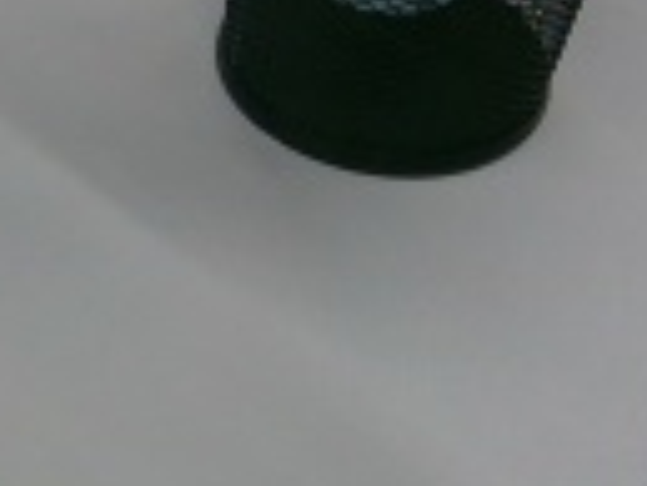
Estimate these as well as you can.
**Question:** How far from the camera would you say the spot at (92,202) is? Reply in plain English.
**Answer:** Close to 24.6 cm.

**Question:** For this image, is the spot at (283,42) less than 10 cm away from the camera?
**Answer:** no

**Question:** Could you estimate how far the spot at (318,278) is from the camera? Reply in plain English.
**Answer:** About 24.2 cm from the camera.

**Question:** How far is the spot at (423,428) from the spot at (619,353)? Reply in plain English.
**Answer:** About 4.7 cm apart.

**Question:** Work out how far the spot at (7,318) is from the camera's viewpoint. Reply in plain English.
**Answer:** Estimated at 22.0 cm.

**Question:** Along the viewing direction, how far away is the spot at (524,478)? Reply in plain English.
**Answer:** It's about 21.8 cm away.

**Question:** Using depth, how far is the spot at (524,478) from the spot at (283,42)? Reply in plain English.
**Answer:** Close to 10.4 cm.

